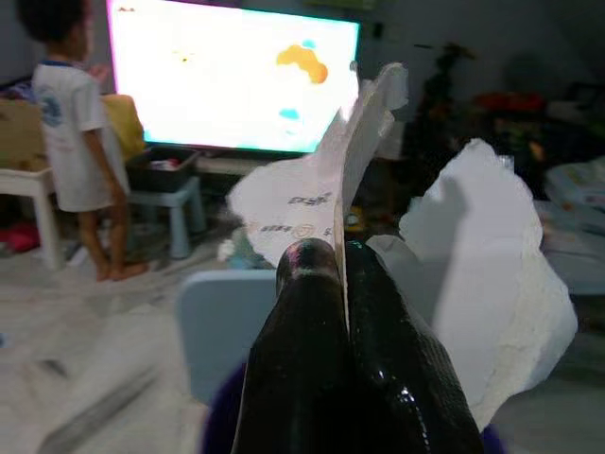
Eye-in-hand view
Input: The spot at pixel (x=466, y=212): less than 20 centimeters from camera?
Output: yes
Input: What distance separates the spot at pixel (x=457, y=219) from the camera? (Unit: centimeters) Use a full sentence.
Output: Seen from the camera, the spot at pixel (x=457, y=219) lies at a depth of 13.1 centimeters.
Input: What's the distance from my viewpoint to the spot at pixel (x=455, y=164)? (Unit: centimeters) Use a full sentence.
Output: Measured from the camera, the spot at pixel (x=455, y=164) is 16.6 centimeters away.
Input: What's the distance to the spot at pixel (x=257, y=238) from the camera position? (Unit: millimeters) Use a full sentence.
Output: In camera coordinates, the spot at pixel (x=257, y=238) has a depth of 146 millimeters.
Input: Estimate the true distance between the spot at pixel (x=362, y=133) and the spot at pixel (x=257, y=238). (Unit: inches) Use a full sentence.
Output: In the real scene, the spot at pixel (x=362, y=133) and the spot at pixel (x=257, y=238) are separated by 2.1 inches, point to point.
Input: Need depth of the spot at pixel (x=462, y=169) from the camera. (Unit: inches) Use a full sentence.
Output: The camera is separated from the spot at pixel (x=462, y=169) by 5.5 inches.
